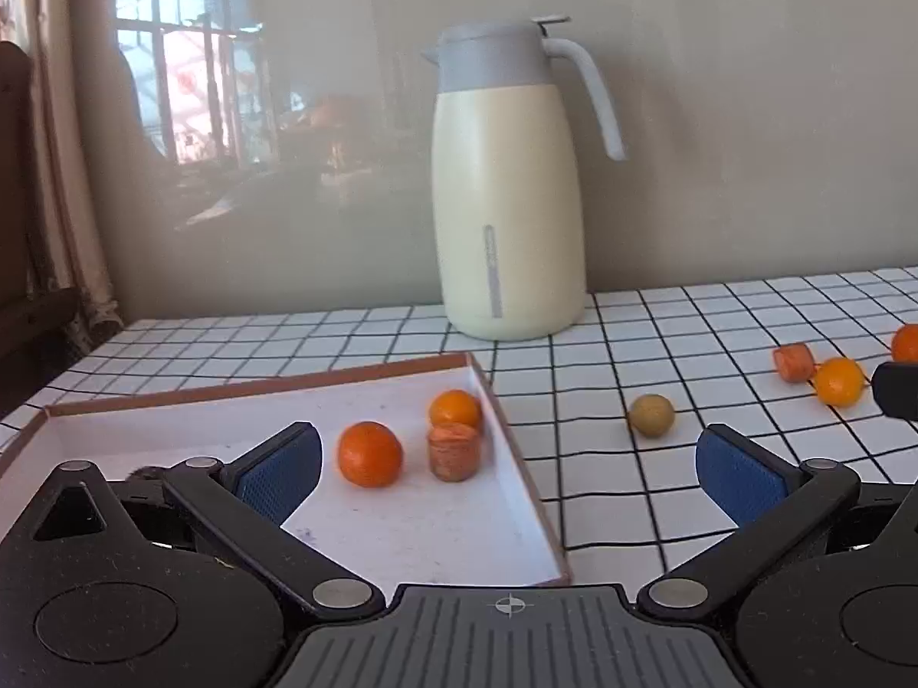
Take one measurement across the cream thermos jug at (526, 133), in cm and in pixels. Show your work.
Real size ≈ 27.3 cm
Edge pixels: (522, 19), (534, 338)
Size in pixels = √((534 − 522)² + (338 − 19)²) = 319 px
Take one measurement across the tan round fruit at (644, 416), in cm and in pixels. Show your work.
Real size ≈ 3.1 cm
Edge pixels: (626, 416), (675, 416)
Size in pixels = 675 − 626 = 49 px
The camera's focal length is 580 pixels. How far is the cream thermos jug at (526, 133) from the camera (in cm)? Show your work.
Distance from the camera = focal length × real size / size in pixels = 580 × 27.3 / 319 = 49.6 cm
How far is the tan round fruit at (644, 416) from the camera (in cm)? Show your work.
Distance from the camera = focal length × real size / size in pixels = 580 × 3.1 / 49 = 36.7 cm
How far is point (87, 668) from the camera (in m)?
0.04
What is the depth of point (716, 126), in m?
0.58
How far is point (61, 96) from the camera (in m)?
0.55
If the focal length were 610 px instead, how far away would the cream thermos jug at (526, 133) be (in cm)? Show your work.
Distance from the camera = focal length × real size / size in pixels = 610 × 27.3 / 319 = 52.2 cm
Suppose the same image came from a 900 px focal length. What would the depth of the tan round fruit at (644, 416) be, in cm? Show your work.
Distance from the camera = focal length × real size / size in pixels = 900 × 3.1 / 49 = 56.9 cm
